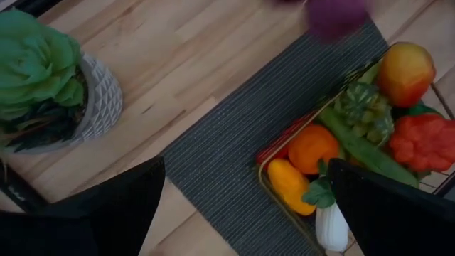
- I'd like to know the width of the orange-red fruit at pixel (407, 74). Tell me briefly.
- The orange-red fruit at pixel (407, 74): about 2.6 inches.
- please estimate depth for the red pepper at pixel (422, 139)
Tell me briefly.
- I'd estimate 11.1 inches.
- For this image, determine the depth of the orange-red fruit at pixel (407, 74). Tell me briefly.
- It's 10.7 inches away.
